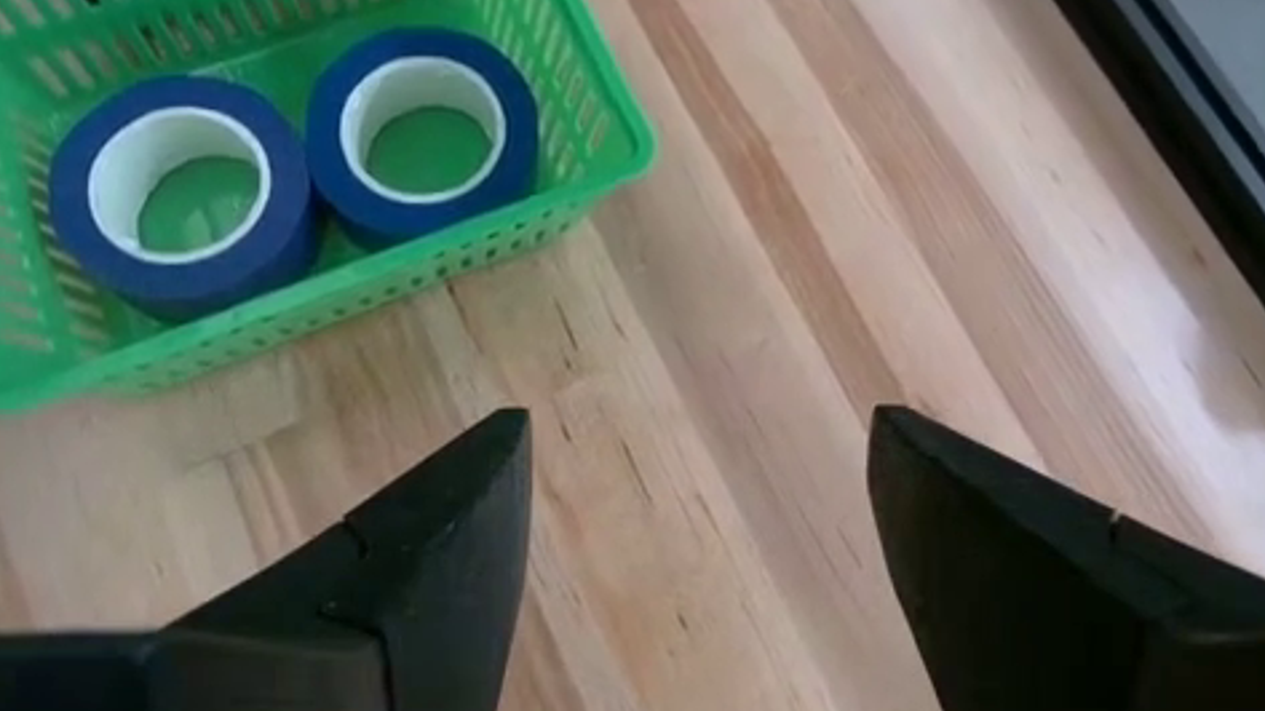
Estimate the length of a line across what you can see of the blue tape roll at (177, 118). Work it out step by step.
Actual span ≈ 6.0 cm
Edge pixels: (60, 236), (303, 155)
Span in pixels = sqrt((303 - 60)^2 + (236 - 155)^2) = 256 px
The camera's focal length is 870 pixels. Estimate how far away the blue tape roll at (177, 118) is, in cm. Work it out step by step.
Distance from the camera = focal length * actual span / span in pixels = 870 * 6.0 / 256 = 20.4 cm
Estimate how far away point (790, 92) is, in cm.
27.6
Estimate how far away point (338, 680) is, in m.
0.052
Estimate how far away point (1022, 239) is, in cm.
27.0
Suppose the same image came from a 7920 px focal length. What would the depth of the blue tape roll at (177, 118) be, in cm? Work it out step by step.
Distance from the camera = focal length * actual span / span in pixels = 7920 * 6.0 / 256 = 185.6 cm
